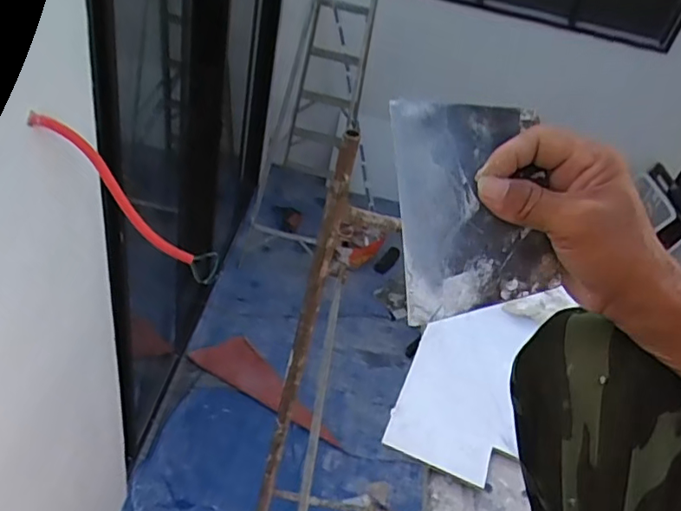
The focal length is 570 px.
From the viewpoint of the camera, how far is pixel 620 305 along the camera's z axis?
0.335 meters

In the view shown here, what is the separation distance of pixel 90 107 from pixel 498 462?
110.1cm

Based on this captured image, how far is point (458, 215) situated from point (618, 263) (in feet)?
0.313

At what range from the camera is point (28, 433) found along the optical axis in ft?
5.788

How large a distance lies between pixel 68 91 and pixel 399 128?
111.6 cm

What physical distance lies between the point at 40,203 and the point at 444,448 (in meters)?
1.140

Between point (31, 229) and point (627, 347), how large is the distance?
1448mm

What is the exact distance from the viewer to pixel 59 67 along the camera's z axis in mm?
1212

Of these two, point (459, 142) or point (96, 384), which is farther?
point (96, 384)

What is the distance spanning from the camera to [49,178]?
1.333m

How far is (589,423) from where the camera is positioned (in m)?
0.361

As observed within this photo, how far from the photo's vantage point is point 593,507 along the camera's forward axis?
35.8 centimetres

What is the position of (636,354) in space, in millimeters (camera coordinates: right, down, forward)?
(189, 63, 362)

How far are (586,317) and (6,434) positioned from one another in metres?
1.847

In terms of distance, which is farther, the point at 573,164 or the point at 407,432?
the point at 407,432

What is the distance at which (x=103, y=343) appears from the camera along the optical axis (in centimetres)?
179.5

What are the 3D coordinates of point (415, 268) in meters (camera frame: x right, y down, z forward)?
(0.047, 0.008, 0.353)

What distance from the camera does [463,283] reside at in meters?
0.350

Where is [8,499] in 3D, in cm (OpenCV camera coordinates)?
(-103.5, 76.0, 176.7)

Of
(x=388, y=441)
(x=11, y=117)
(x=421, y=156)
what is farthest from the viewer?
(x=11, y=117)

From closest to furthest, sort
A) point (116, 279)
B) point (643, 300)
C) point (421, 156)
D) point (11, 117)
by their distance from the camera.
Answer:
point (643, 300) < point (421, 156) < point (11, 117) < point (116, 279)

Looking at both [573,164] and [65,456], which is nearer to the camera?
[573,164]

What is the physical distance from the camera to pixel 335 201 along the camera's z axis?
122.1 cm
